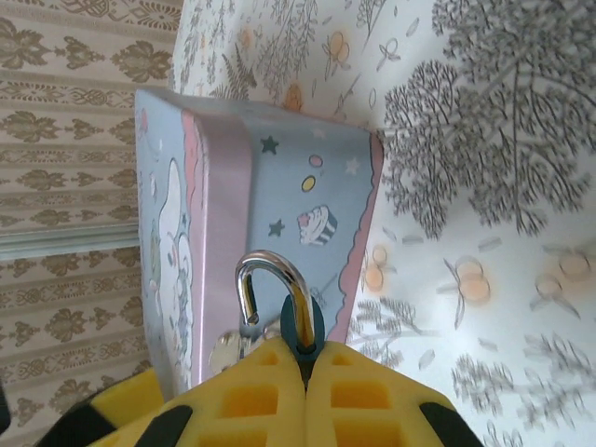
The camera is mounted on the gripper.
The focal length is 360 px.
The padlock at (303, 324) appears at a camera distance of 8.7 centimetres.
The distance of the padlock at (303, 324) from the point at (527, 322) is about 6.8 centimetres.
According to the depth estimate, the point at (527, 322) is 10.4 centimetres from the camera.
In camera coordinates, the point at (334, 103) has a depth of 17.1 centimetres.
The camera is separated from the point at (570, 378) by 9.6 centimetres.
